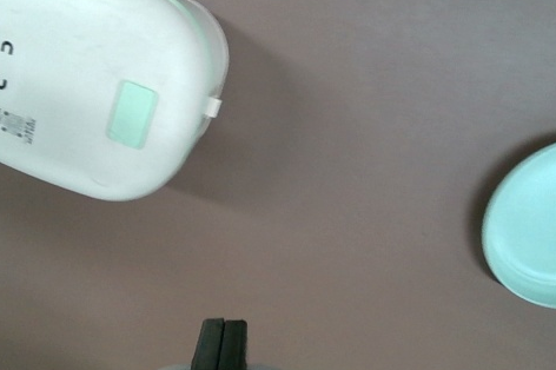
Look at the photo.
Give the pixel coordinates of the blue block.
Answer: I can't answer that: there isn't a blue block in the photo.
Locate a button and estimate the distance from the camera (centimetres).
Answer: (132,114), 32.0 centimetres
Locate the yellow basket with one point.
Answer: No yellow basket in view, so I can't say.
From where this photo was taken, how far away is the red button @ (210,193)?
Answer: This photo doesn't show any red button.
distance from camera to the cooker @ (77,81)?
Answer: About 31.4 centimetres.
